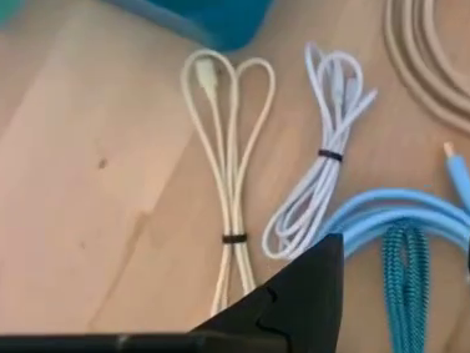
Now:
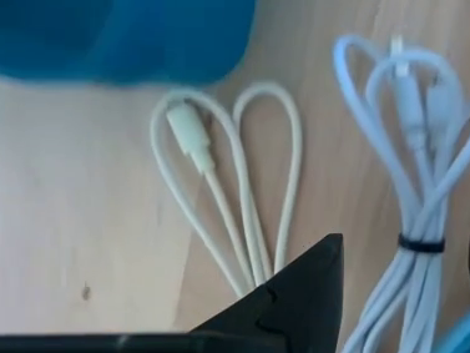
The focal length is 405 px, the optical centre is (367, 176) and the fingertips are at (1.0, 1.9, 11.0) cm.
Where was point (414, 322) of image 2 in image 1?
[316, 200]
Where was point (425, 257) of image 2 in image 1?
[331, 161]
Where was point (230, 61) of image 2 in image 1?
[244, 40]
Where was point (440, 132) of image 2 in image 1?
[350, 99]
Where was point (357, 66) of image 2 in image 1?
[314, 59]
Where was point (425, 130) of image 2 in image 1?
[343, 96]
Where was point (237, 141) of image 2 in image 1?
[236, 86]
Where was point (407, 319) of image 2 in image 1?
[313, 199]
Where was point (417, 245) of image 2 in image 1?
[328, 153]
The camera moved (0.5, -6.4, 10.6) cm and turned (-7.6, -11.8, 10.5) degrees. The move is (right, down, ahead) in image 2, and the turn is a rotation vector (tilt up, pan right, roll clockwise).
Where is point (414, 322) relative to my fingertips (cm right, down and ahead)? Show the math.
Same point in image 1: (316, 200)
Lens distortion: small
Corrected for the turn = (316, 200) rotated by (7.6, 11.8, -10.5) degrees = (400, 148)
Disparity in y = 148 - 322 = -174 px
Pixels from centre = 148 - 176 = -28 px
Depth = (focal length * move down - pixels from centre * move ahead) / disparity = (405 * (-6.4) - (-28) * 10.6) / (-174) = (-2592 - (-296.8)) / (-174) = -2295.2 / (-174) = 13.2 cm
Right of the camera = (x - centre x) * depth / focal length = (414 - 367) * 13.2 / 405 = 1.5 cm
Down from the camera = (y - centre y) * depth / focal length = (322 - 176) * 13.2 / 405 = 4.8 cm
From the fingertips = (right, down, depth) - fingertips = (1.5, 4.8, 13.2) - (1.0, 1.9, 11.0) = (0.5, 2.9, 2.2) cm
Between the fingers? no
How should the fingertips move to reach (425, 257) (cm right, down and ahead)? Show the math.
Same point in image 1: (331, 161)
Lens distortion: small
Corrected for the turn = (331, 161) rotated by (7.6, 11.8, -10.5) degrees = (407, 106)
Disparity in y = 106 - 257 = -151 px
Pixels from centre = 106 - 176 = -70 px
Depth = (focal length * move down - pixels from centre * move ahead) / disparity = (405 * (-6.4) - (-70) * 10.6) / (-151) = (-2592 - (-742)) / (-151) = -1850 / (-151) = 12.3 cm
Right of the camera = (x - centre x) * depth / focal length = (425 - 367) * 12.3 / 405 = 1.8 cm
Down from the camera = (y - centre y) * depth / focal length = (257 - 176) * 12.3 / 405 = 2.5 cm
From the fingertips = (right, down, depth) - fingertips = (1.8, 2.5, 12.3) - (1.0, 1.9, 11.0) = (0.8, 0.6, 1.3) cm
Between the fingers? maybe
